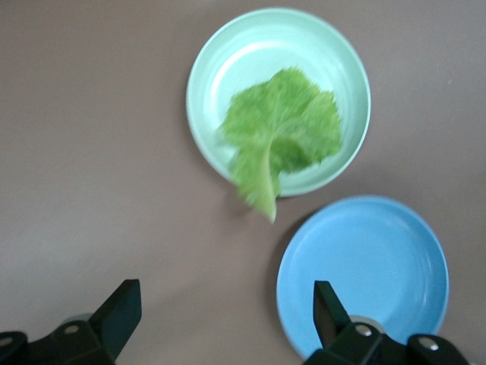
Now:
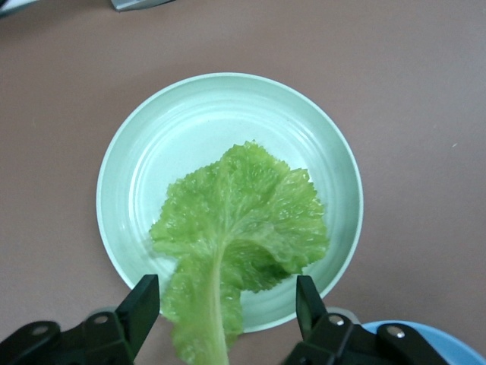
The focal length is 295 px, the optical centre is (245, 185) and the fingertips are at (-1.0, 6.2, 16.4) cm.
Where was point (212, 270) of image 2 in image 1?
[262, 155]
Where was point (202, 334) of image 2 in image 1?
[258, 189]
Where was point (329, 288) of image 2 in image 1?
[336, 174]
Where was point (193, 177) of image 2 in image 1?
[249, 91]
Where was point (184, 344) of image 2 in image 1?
[247, 194]
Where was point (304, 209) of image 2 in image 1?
[326, 121]
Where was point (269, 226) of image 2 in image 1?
[302, 130]
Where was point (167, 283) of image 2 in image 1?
[232, 161]
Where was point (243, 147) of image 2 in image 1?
[287, 71]
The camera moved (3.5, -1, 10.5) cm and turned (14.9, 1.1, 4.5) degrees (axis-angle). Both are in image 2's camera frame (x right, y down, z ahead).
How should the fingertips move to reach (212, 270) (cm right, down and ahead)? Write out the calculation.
In image 1: (262, 155)
Lens distortion: small
With the camera's turn undone = (262, 155) rotated by (-14.9, -1.1, -4.5) degrees = (257, 231)
Shift in x = 257 - 212 = 45 px
Pixels from centre = 257 - 245 = 12 px
Depth = (focal length · move right - pixels from centre · move ahead) / shift = (295 · 3.5 - 12 · 10.5) / 45 = (1032.5 - 126) / 45 = 906.5 / 45 = 20.1 cm
Right of the camera = (x - centre x) · depth / focal length = (212 - 245) · 20.1 / 295 = -2.2 cm
Down from the camera = (y - centre y) · depth / focal length = (270 - 185) · 20.1 / 295 = 5.8 cm
From the fingertips = (right, down, depth) - fingertips = (-2.2, 5.8, 20.1) - (-1.0, 6.2, 16.4) = (-1.2, -0.4, 3.7) cm
Would closing now pinch that exact spot? no
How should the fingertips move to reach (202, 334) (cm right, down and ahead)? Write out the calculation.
In image 1: (258, 189)
Lens distortion: small
With the camera's turn undone = (258, 189) rotated by (-14.9, -1.1, -4.5) degrees = (256, 267)
Shift in y = 267 - 334 = -67 px
Pixels from centre = 267 - 185 = 82 px
Depth = (focal length · move down - pixels from centre · move ahead) / shift = (295 · (-1) - 82 · 10.5) / (-67) = (-295 - 861) / (-67) = -1156 / (-67) = 17.3 cm
Right of the camera = (x - centre x) · depth / focal length = (202 - 245) · 17.3 / 295 = -2.5 cm
Down from the camera = (y - centre y) · depth / focal length = (334 - 185) · 17.3 / 295 = 8.7 cm
From the fingertips = (right, down, depth) - fingertips = (-2.5, 8.7, 17.3) - (-1.0, 6.2, 16.4) = (-1.5, 2.5, 0.9) cm
Would closing now pinch that exact spot? no
